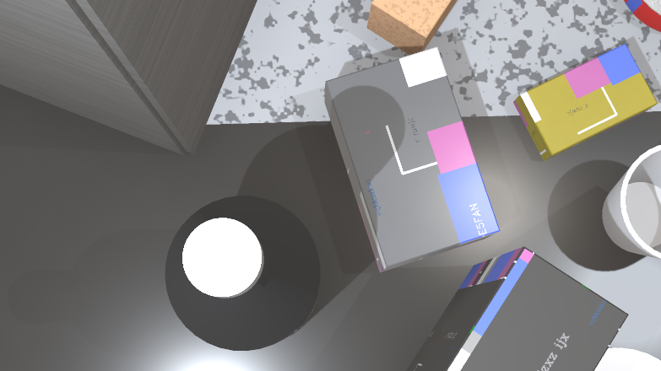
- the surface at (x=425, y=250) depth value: 0.632 meters
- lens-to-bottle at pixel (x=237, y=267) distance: 0.391 meters
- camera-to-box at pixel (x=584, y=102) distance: 0.684 meters
